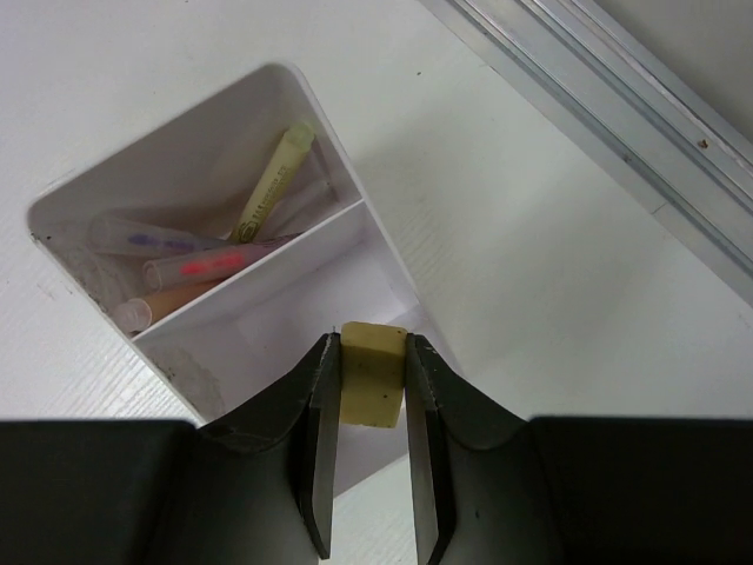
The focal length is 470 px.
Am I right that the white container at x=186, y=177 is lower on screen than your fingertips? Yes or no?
No
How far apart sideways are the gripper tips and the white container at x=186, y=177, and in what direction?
Left by 2.7 in
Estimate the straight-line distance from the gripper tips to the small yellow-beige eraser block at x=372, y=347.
Approx. 0.4 in
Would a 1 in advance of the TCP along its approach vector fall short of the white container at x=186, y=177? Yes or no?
Yes
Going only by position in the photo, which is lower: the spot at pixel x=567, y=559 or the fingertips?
The spot at pixel x=567, y=559
